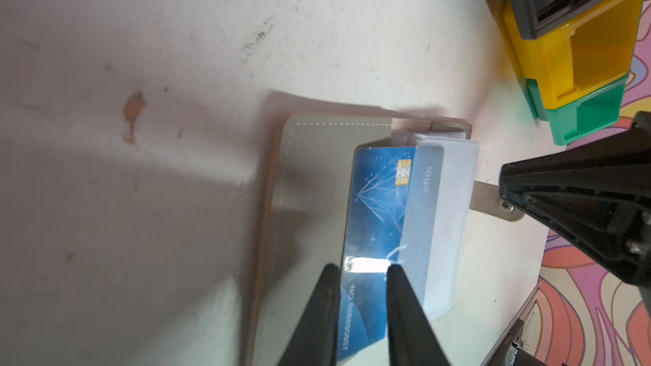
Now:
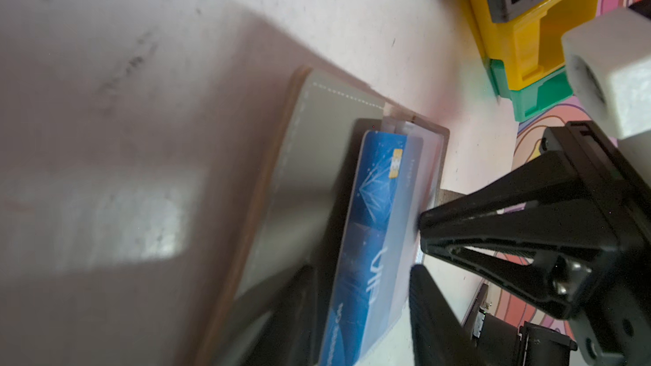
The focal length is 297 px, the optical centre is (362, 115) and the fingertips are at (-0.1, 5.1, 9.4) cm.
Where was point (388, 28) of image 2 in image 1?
[424, 35]
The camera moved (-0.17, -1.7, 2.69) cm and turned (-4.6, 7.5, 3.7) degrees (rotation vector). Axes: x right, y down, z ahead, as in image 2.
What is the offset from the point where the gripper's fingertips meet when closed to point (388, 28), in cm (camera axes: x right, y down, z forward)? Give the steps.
In image 1: (424, 35)
Lens distortion: small
With the camera's turn undone = (424, 35) rotated by (4.6, -7.5, -3.7) degrees = (379, 8)
Parallax in y = 8 - 28 = -20 px
Pixels from centre = 8 - 115 = -107 px
Depth = (focal length · move down - pixels from centre · move ahead) / parallax = (297 · (-1.7) - (-107) · 2.69) / (-20) = (-504.9 - (-287.83)) / (-20) = -217.07 / (-20) = 10.9 cm
Right of the camera ≈ 0.9 cm
Down from the camera ≈ -2.9 cm
From the fingertips = (right, down, depth) - fingertips = (0.9, -2.9, 10.9) - (-0.1, 5.1, 9.4) = (1.0, -8.0, 1.5) cm
Between the fingers? no
